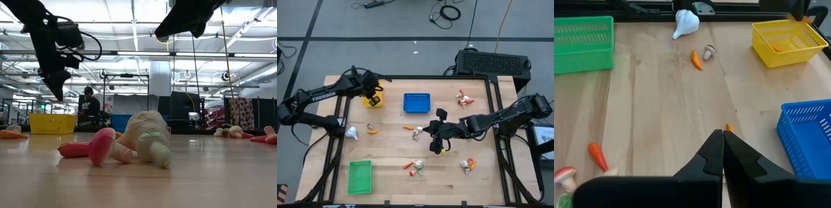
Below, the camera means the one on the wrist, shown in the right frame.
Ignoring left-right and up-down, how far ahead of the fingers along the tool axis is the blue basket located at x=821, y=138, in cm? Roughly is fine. roughly 21 cm
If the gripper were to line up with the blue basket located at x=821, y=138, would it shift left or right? right
